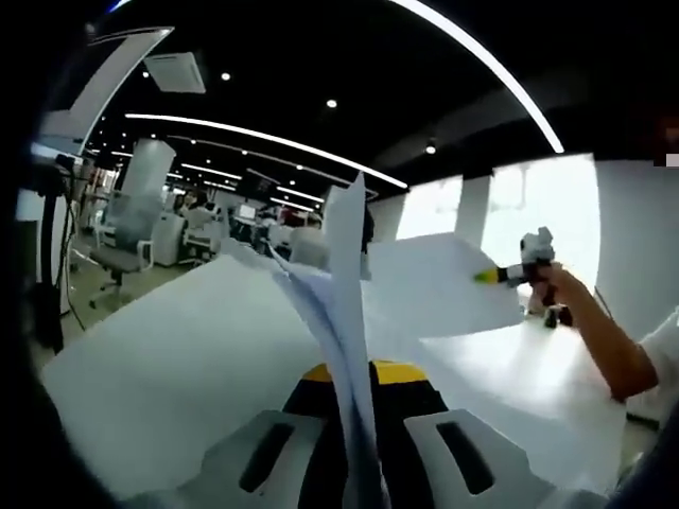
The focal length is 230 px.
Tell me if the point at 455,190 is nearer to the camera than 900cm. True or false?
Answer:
True
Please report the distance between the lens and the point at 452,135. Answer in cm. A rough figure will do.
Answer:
271cm
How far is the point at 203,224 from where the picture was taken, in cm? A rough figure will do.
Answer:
276cm
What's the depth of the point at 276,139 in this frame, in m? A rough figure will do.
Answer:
3.45m
